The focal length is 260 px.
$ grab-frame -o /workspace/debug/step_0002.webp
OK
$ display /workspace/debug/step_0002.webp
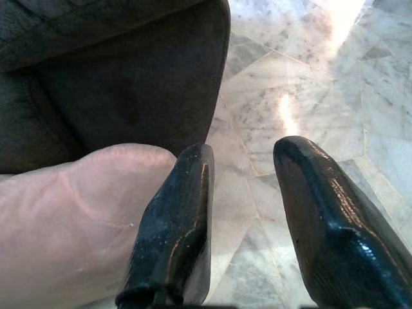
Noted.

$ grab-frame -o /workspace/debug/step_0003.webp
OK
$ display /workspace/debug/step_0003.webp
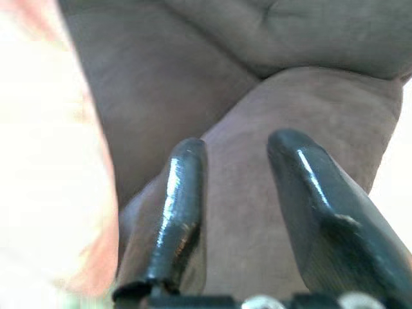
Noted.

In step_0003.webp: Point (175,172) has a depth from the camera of 0.07 metres.
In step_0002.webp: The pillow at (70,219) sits 0.31 metres from the camera.
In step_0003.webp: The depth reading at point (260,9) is 0.61 metres.
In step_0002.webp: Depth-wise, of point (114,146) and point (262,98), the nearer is point (114,146).
